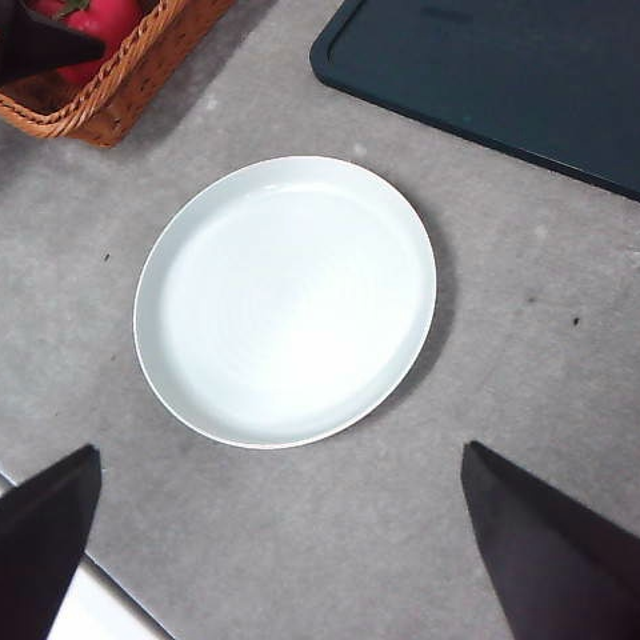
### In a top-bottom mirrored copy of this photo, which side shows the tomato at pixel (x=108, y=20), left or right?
left

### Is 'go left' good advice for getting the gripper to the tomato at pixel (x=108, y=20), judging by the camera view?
yes

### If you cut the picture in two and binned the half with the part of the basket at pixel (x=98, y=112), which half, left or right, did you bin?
left

